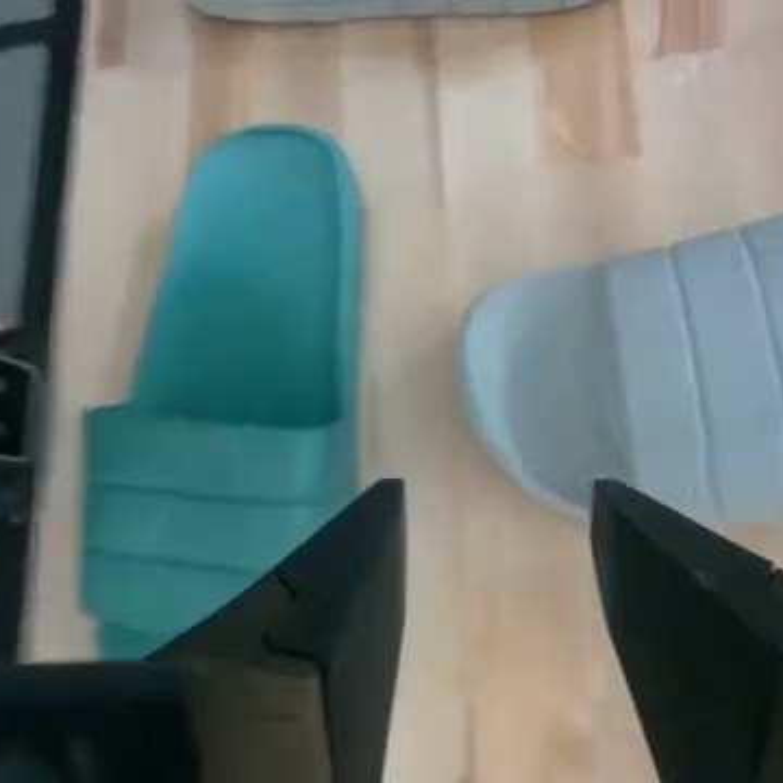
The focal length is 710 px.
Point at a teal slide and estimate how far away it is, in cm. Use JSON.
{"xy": [222, 470], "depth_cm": 23.0}
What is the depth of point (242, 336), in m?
0.286
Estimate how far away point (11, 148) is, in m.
0.359
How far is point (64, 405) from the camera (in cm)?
31.8
